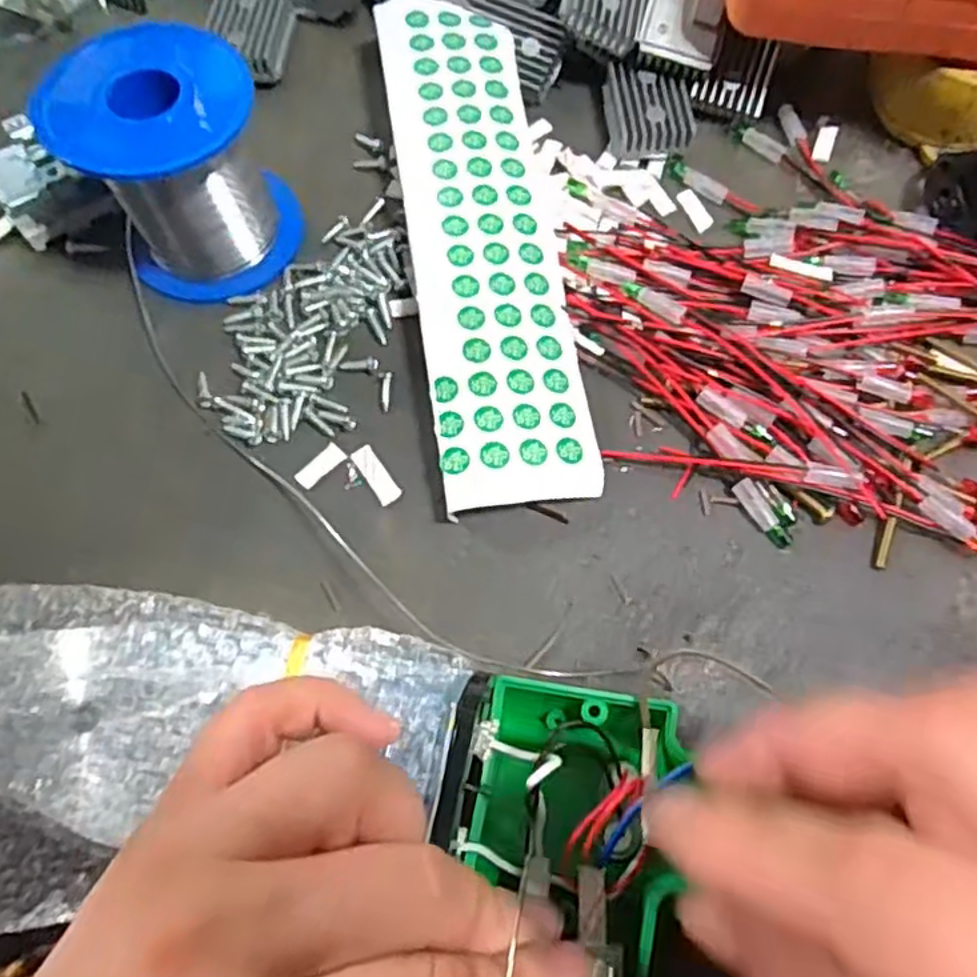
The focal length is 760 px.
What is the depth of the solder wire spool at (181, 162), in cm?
26.4
